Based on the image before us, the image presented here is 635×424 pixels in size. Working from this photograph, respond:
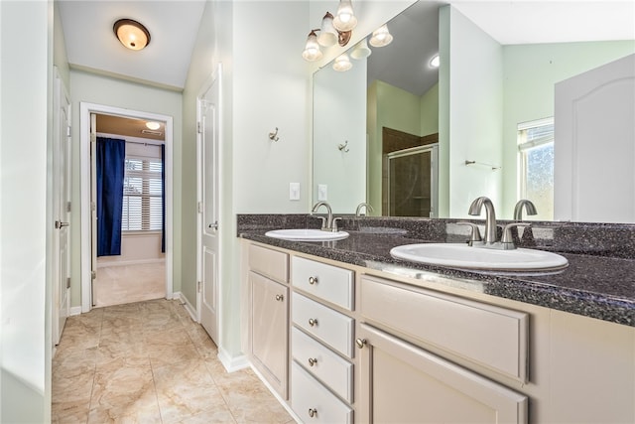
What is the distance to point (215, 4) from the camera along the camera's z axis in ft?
7.04

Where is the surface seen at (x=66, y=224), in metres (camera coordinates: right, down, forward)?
(-1.95, 0.10, 2.39)

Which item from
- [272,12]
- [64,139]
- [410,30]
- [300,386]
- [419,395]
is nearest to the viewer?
[419,395]

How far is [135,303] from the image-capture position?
3104mm

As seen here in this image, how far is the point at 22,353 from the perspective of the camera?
942mm

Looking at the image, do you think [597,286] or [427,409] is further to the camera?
[427,409]

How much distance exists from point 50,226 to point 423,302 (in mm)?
1221

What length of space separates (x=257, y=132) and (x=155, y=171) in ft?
14.6

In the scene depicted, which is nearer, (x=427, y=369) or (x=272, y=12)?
(x=427, y=369)

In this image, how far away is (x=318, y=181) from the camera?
2102 millimetres

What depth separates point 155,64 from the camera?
2.87 m

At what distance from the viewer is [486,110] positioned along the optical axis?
1.20 m

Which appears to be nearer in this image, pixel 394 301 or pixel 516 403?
pixel 516 403

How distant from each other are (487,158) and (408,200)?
45 cm

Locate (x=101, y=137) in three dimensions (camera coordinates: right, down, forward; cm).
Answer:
(-348, -120, 497)

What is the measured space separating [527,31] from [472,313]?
1.05 metres

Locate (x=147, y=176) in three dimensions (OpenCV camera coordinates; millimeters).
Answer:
(-3022, -634, 5465)

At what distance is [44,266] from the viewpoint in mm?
986

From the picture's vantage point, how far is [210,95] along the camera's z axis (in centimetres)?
221

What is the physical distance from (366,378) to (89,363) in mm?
1905

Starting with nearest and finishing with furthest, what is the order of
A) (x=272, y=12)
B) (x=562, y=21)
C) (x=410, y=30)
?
(x=562, y=21)
(x=410, y=30)
(x=272, y=12)

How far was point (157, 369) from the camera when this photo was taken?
1.85m

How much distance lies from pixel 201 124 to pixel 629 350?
8.54ft
